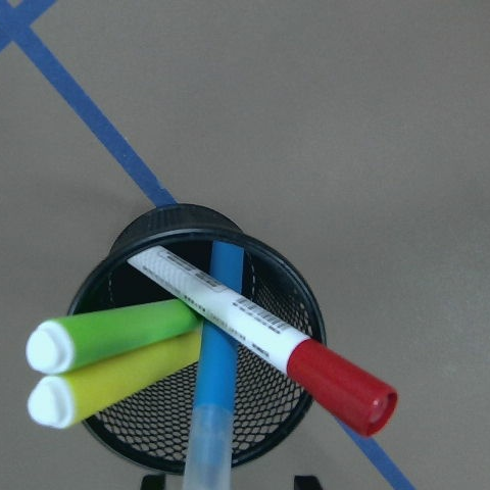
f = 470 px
Looking through the camera, the red cap at x=350, y=393 is about 13 cm away.
